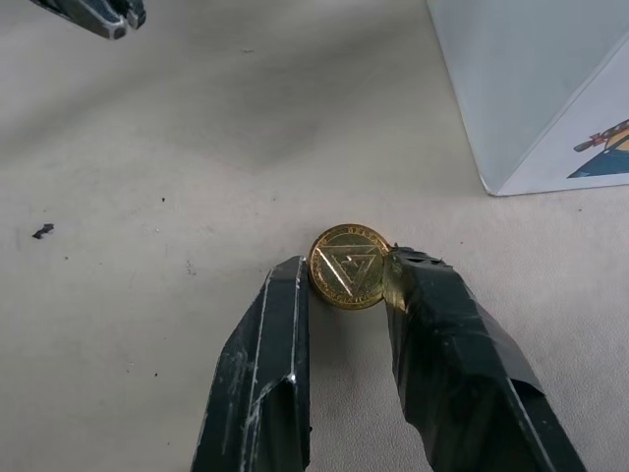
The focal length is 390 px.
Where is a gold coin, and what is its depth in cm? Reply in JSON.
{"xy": [346, 266], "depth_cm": 10.1}
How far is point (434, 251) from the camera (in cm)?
10.6
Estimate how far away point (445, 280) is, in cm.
7.5
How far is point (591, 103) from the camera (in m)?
0.075
